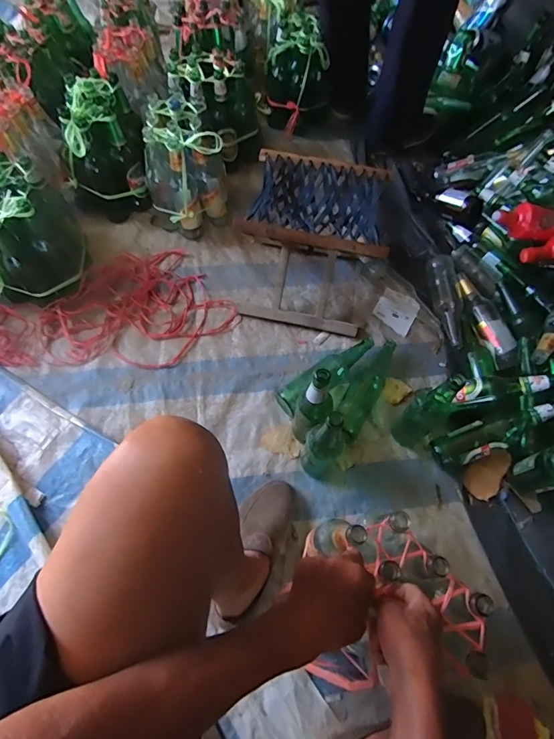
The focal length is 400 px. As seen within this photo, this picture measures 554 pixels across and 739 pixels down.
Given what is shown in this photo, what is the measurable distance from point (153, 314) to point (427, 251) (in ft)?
2.60

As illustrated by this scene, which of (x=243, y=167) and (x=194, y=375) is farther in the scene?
(x=243, y=167)

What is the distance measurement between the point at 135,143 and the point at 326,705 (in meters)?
1.36

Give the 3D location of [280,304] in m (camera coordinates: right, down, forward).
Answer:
(0.008, -0.168, 1.051)

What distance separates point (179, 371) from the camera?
973mm

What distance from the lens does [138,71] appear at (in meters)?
1.23

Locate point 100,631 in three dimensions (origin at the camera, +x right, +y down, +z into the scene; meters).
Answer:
(-0.135, 0.200, 0.310)

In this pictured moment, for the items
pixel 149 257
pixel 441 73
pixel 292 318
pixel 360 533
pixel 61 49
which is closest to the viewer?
pixel 360 533

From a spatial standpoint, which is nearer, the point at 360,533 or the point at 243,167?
the point at 360,533

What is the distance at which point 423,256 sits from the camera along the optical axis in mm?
1178

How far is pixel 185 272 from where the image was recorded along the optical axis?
44.34 inches

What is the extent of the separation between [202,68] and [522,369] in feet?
3.90

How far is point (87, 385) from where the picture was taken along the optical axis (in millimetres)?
937

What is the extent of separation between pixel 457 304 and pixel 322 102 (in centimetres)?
96.8

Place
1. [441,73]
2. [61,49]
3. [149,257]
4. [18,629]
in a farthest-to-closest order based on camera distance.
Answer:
[441,73], [61,49], [149,257], [18,629]

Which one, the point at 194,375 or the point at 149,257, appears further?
the point at 149,257

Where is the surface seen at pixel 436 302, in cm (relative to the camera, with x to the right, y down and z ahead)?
(41.1, -17.3, 104.3)

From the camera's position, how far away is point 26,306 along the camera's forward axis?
41.30 inches

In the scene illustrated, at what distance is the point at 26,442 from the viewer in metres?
0.89

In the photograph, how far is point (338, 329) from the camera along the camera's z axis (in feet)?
3.37

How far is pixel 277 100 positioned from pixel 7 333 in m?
1.17

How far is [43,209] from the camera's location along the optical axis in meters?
0.95

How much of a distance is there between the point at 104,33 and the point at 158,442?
57.57 inches
